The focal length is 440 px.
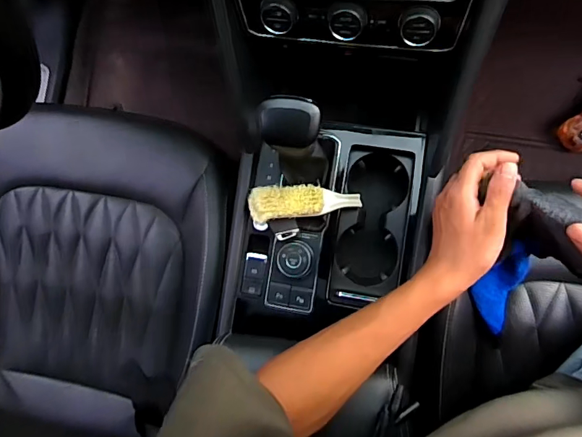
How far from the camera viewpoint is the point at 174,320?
2.324 ft

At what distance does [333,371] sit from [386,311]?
7.6cm

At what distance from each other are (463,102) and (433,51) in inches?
2.50

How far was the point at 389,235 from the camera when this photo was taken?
1.941ft

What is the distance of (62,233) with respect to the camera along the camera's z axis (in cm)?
73.5

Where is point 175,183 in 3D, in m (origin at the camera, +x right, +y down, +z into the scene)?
(-0.172, -0.053, 0.669)

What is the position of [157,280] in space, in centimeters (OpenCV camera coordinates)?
(-20.8, 9.5, 70.4)

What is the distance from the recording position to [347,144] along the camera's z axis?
585 millimetres

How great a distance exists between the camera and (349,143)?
1.920 ft

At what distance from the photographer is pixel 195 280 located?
0.66 m

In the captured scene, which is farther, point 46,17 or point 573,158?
point 46,17

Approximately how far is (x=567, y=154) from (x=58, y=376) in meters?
1.03

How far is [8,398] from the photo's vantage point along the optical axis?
754mm

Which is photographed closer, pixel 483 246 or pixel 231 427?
pixel 231 427

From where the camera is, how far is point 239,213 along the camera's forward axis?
0.60m

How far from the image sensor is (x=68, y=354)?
0.75 metres

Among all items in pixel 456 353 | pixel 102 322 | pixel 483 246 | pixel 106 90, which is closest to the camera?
pixel 483 246

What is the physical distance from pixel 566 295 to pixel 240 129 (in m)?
0.49

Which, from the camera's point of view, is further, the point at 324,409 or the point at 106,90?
the point at 106,90

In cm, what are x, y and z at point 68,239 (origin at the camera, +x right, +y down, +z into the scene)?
(-35.9, 3.3, 73.3)

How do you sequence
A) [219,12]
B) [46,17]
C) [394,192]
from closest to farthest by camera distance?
[219,12], [394,192], [46,17]

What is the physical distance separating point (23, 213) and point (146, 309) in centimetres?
26.1

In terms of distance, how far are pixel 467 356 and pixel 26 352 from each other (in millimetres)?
696
